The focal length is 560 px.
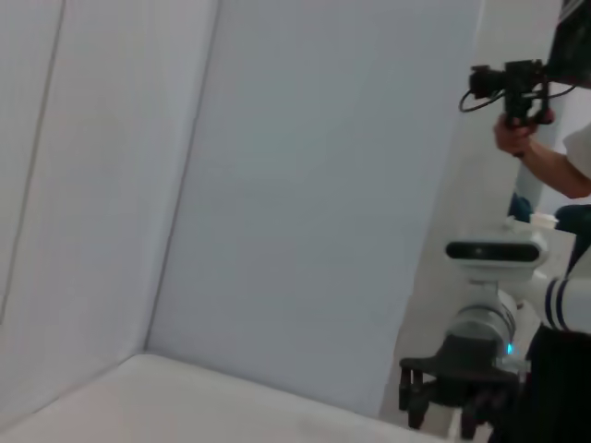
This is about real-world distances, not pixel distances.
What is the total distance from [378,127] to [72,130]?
0.432 meters

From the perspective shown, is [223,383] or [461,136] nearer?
[223,383]

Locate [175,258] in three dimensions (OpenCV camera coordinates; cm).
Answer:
(-17.5, 5.4, 86.9)

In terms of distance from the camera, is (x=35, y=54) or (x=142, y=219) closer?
(x=35, y=54)

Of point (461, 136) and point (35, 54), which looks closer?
point (35, 54)

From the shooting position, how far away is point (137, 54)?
0.635m

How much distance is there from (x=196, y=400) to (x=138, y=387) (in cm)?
8.0

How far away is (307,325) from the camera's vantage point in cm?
85.9

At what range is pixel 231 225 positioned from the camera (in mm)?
853

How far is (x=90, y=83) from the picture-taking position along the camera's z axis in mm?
556

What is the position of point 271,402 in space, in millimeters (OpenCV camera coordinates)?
(-25, 264, 834)

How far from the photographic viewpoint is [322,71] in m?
0.820

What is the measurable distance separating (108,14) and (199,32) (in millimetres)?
243

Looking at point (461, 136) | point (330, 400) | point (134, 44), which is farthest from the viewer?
point (461, 136)

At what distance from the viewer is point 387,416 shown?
0.917 m

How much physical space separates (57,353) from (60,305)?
0.061m

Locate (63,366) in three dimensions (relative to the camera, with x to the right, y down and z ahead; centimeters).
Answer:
(-26.0, 16.4, 65.3)

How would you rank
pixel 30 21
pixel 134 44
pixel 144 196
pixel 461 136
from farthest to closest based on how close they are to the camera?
pixel 461 136 > pixel 144 196 > pixel 134 44 > pixel 30 21

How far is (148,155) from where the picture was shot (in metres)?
0.725

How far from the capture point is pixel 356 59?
0.812 meters

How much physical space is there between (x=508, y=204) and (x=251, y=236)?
46.58 inches

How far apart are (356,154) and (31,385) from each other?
50.8 cm

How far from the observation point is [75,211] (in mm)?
587
